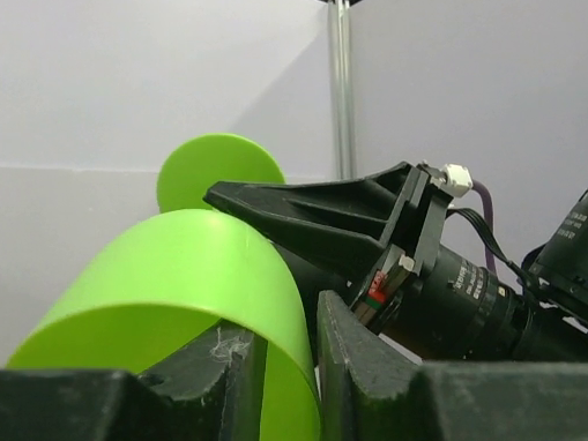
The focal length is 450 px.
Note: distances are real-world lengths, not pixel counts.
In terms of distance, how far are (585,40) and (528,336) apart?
1.880 feet

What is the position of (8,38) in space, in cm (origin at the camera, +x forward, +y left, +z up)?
(60.1, 37.2, 23.7)

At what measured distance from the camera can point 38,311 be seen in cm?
60.3

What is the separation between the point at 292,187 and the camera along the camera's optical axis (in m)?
0.216

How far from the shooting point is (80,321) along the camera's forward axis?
0.107m

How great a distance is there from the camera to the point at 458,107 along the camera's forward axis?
0.760 m

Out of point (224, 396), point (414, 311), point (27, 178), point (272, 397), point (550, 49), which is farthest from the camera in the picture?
point (550, 49)

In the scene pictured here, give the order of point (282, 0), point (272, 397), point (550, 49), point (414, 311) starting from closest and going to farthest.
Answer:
point (272, 397) < point (414, 311) < point (550, 49) < point (282, 0)

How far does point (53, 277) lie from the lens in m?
0.616

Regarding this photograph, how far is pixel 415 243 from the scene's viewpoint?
0.701ft

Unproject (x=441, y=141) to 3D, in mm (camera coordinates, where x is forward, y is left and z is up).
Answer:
(785, -255, 136)

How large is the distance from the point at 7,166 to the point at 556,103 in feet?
2.467

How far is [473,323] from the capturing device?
20.8 centimetres

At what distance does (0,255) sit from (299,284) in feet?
1.704

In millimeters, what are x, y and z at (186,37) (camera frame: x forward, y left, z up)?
(754, 175, 298)

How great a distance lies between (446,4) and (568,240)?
687 mm

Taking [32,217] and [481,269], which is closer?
[481,269]

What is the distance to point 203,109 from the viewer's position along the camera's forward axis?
76.8 cm

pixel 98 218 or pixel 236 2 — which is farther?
pixel 236 2

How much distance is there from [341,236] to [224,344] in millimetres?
98

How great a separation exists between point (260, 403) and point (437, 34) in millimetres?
810

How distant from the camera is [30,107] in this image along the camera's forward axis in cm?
61.1

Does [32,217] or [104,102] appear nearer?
[32,217]
